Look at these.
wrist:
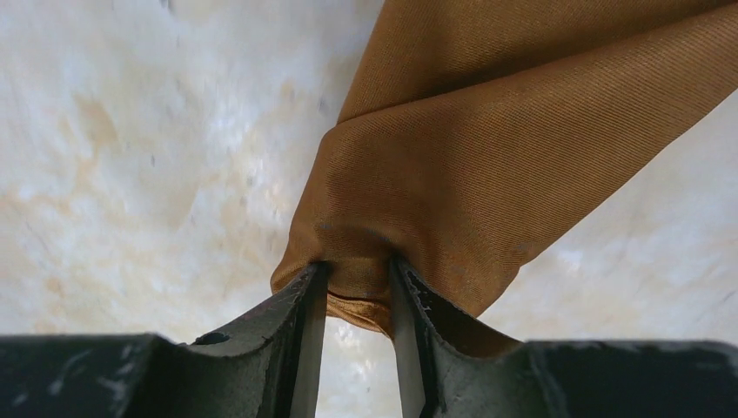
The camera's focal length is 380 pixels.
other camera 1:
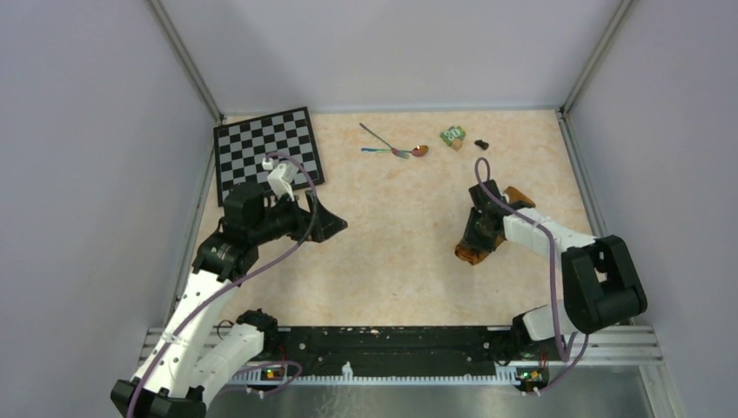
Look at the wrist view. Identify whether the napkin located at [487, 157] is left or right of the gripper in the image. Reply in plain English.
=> Going by the photo, right.
